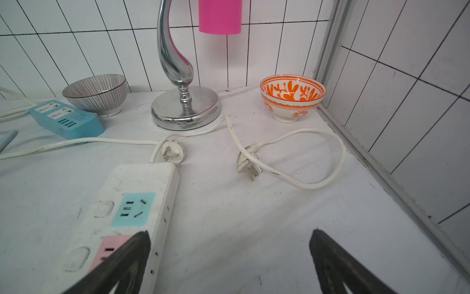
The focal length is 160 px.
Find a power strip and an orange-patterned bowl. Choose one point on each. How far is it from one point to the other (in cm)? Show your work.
Power strip: pixel (131, 207), depth ≈ 17.4 cm
Orange-patterned bowl: pixel (292, 94), depth ≈ 33.8 cm
Offset across the image ≈ 28.5 cm
Depth offset = 33.8 − 17.4 = 16.4 cm
Distance = √(offset across the image² + depth offset²) = √(28.5² + 16.4²) = 32.9 cm
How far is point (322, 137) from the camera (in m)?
0.300
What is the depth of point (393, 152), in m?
0.265
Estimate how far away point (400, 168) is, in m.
0.256
